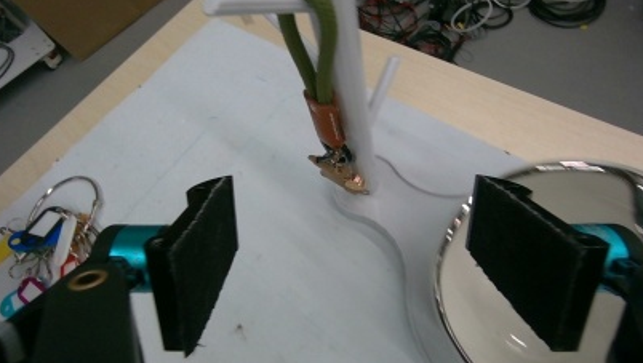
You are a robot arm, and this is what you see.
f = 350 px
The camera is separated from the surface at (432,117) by 32 cm.
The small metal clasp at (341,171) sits 24 cm from the camera.
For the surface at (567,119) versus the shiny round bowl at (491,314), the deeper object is the surface at (567,119).
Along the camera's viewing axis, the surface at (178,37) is 49 cm out.
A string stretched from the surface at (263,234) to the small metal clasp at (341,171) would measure 10 cm.
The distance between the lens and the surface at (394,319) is 25 cm.
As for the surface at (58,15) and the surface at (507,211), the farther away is the surface at (58,15).
